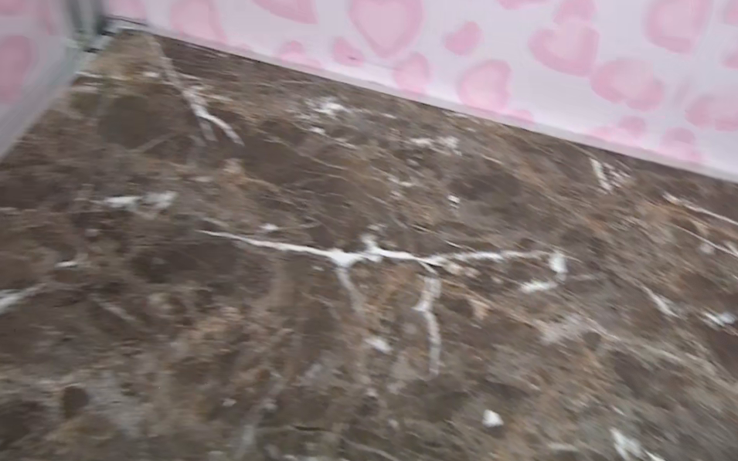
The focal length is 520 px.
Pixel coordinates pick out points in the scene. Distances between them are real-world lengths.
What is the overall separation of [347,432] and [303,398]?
3.2 centimetres

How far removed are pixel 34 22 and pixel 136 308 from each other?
0.314 meters

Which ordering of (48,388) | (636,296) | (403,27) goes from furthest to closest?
(403,27), (636,296), (48,388)

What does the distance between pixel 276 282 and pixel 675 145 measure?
450mm

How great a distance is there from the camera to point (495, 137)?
0.498 m

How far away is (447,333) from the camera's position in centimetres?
35.8

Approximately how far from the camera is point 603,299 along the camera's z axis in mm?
396

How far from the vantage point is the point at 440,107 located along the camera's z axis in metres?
0.511

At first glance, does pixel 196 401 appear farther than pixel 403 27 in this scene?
No

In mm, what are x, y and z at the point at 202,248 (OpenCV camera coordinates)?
(-114, 11, 369)

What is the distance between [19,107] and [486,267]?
1.416 ft

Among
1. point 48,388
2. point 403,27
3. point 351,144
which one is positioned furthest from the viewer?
point 403,27

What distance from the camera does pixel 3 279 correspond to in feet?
1.093

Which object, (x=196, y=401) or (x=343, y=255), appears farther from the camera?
(x=343, y=255)

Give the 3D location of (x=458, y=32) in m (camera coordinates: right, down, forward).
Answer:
(0.089, -0.183, 0.495)

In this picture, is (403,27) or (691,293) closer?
(691,293)

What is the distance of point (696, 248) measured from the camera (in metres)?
0.448

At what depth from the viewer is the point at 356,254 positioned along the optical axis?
1.266 feet

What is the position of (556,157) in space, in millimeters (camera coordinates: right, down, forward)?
(184, -67, 493)

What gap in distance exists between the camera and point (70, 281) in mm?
339

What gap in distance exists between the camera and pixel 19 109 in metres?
0.481

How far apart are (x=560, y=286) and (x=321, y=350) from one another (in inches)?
7.56

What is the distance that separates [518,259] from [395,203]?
107mm
